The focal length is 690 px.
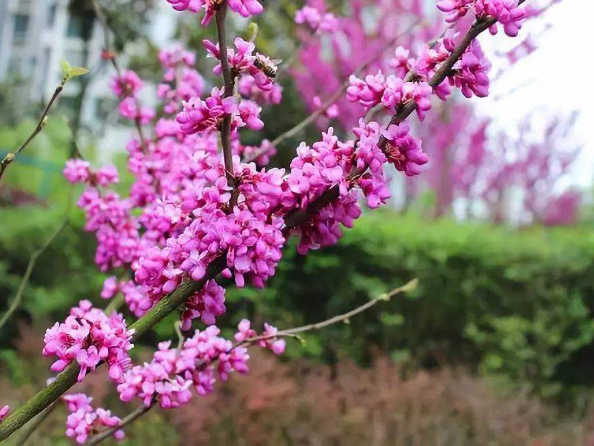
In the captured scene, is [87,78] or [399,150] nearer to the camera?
[399,150]

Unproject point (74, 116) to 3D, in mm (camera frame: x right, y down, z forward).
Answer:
(-1231, -589, 3803)

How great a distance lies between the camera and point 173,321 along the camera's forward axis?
3.93 m

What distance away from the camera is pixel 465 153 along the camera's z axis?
11957 millimetres

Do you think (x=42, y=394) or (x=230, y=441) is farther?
(x=230, y=441)

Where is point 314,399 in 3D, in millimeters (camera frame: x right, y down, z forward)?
(92, 916, 3555)

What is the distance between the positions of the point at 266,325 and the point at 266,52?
4437mm

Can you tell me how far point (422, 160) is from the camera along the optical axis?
1.07 m

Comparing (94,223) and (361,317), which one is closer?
(94,223)

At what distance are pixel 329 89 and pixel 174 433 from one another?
18.3ft

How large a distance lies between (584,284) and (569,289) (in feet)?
0.46

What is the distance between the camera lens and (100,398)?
340cm

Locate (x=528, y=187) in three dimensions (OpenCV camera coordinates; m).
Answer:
(5.11, -0.78, 15.16)

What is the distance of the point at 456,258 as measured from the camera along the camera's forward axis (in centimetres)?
535

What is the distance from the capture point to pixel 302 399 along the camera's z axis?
3.55 meters

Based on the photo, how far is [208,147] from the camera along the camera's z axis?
1884 mm

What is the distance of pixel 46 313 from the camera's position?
512 cm

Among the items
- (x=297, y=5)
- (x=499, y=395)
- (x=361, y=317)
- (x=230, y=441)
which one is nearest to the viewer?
(x=230, y=441)

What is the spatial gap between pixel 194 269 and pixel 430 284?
14.3 feet

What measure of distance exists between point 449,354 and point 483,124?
6489 millimetres

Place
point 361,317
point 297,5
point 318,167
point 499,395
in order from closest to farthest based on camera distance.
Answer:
point 318,167
point 499,395
point 361,317
point 297,5

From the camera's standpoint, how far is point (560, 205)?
16210 millimetres

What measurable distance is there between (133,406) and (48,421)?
20.7 inches
